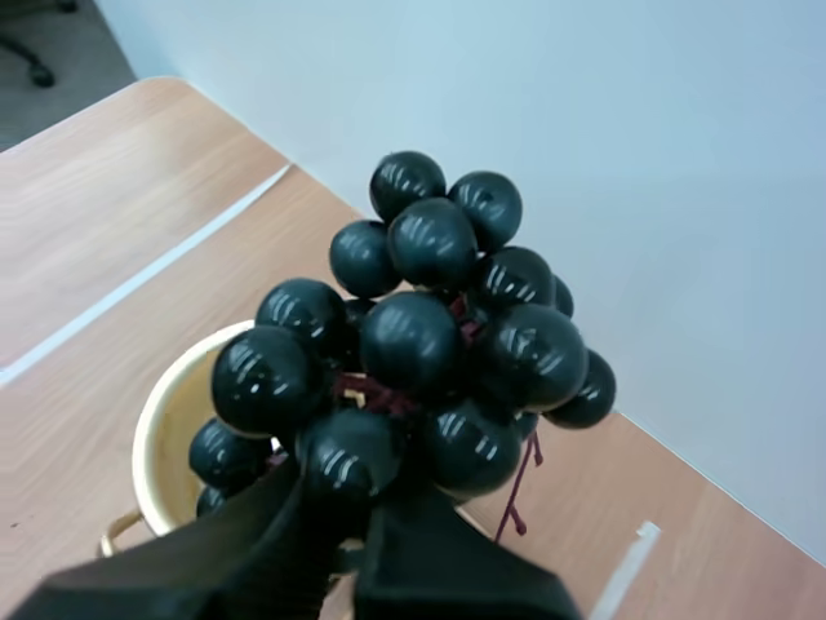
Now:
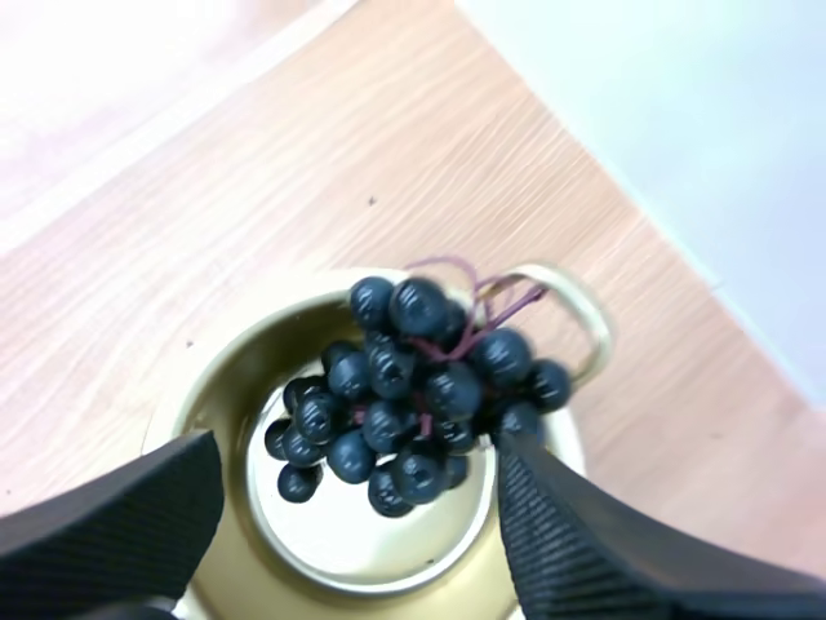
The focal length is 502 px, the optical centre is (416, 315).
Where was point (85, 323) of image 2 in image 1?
[91, 395]
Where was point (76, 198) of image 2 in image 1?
[88, 320]
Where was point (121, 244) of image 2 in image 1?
[117, 344]
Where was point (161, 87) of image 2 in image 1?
[144, 251]
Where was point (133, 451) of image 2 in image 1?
[123, 473]
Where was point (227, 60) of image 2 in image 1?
[185, 231]
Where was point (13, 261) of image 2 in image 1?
[44, 363]
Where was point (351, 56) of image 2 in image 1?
[262, 220]
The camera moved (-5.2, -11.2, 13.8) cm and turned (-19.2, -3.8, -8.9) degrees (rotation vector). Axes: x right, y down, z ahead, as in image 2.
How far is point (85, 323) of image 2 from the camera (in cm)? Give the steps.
Same point in image 1: (91, 395)
Lens distortion: small
Without the rotation = (91, 395) rotated by (19.2, 3.8, 8.9) degrees = (136, 178)
Shift in y = 178 − 323 = -145 px
Pixels from centre = 178 − 315 = -137 px
Depth = (focal length × move down − pixels from centre × move ahead) ÷ shift = (502 × (-11.2) − (-137) × 13.8) ÷ (-145) = (-5622.4 − (-1890.6)) ÷ (-145) = -3731.8 ÷ (-145) = 25.7 cm
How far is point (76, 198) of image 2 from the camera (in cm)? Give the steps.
Same point in image 1: (88, 320)
Lens distortion: small
Without the rotation = (88, 320) rotated by (19.2, 3.8, 8.9) degrees = (129, 98)
Shift in y = 98 − 198 = -100 px
Pixels from centre = 98 − 315 = -217 px
Depth = (focal length × move down − pixels from centre × move ahead) ÷ shift = (502 × (-11.2) − (-217) × 13.8) ÷ (-100) = (-5622.4 − (-2994.6)) ÷ (-100) = -2627.8 ÷ (-100) = 26.3 cm
